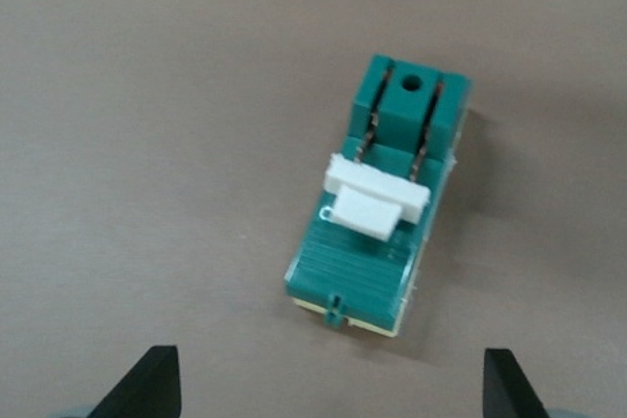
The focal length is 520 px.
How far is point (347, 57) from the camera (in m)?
0.281
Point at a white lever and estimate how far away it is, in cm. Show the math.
Location: (366, 200)
Opposite edges: (324, 183), (418, 219)
Size in pixels = sqrt((418 - 324)**2 + (219 - 183)**2) = 101 px
Physical size ~ 3.7 cm
Distance from the camera = focal length * physical size / size in pixels = 520 * 3.7 / 101 = 19.0 cm
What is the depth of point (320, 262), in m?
0.193
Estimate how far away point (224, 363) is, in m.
0.208
